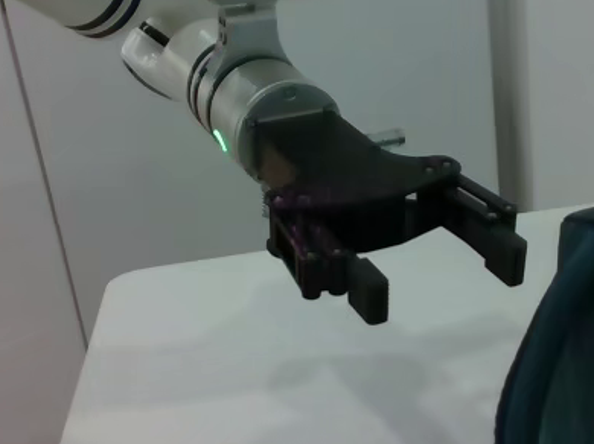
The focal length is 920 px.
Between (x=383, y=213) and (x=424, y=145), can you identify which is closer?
(x=383, y=213)

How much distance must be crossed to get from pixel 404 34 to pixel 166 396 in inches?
34.77

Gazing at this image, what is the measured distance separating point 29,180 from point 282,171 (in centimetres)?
113.6

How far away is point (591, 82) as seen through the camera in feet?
3.691

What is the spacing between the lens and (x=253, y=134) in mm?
455

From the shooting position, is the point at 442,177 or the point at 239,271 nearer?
the point at 442,177

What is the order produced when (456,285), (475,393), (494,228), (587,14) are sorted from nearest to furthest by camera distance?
(494,228) < (475,393) < (456,285) < (587,14)

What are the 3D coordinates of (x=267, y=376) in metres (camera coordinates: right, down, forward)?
(-0.020, 0.103, 0.621)

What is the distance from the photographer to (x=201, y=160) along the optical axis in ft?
4.792

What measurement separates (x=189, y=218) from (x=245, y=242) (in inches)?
3.88

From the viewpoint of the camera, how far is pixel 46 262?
1.522m

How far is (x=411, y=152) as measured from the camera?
4.696 feet

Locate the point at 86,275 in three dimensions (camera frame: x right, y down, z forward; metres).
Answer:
(-0.341, 0.088, 1.530)

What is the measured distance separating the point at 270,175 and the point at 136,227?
1098 mm

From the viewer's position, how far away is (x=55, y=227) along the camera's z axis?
4.927 ft

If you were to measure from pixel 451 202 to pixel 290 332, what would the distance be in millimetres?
313

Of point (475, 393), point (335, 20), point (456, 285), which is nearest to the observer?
point (475, 393)

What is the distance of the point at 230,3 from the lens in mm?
460

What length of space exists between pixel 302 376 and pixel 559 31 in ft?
2.489

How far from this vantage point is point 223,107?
0.480 meters

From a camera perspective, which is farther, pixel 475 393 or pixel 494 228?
pixel 475 393

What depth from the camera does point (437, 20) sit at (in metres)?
1.353

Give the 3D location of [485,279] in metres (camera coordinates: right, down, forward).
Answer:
(0.150, 0.046, 0.727)
